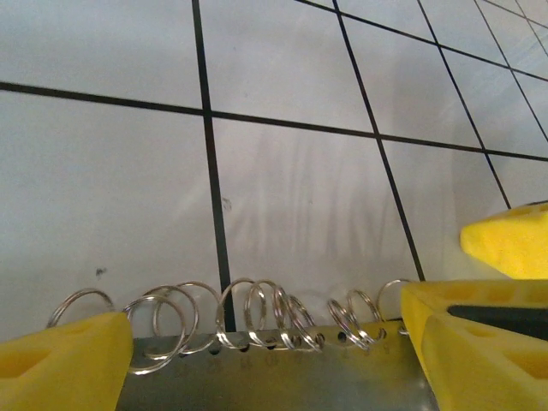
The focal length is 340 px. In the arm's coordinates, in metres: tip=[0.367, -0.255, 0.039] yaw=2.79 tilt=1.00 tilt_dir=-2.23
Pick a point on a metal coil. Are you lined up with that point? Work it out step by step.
Metal coil: pixel (294, 318)
Going straight down, the gripper lands at: (242, 339)
Offset right in the image ≈ 0.019 m
Offset up in the image ≈ 0.008 m
Image right, in the arm's axes = (cos(yaw), sin(yaw)) = (cos(2.79), sin(2.79)) = (-0.939, 0.344)
Image up, in the arm's axes = (-sin(yaw), cos(yaw)) = (-0.344, -0.939)
Move = offset right × image right + offset up × image up = 0.019 × (-0.939, 0.344) + 0.008 × (-0.344, -0.939) = (-0.021, -0.001) m
Goal = tip + move = (0.367, -0.255) + (-0.021, -0.001) = (0.346, -0.256) m
Distance to move = √((-0.021)² + (-0.001)²) = 0.021 m
Lined up (within 0.02 m)? 0.021 ≥ 0.02, so no
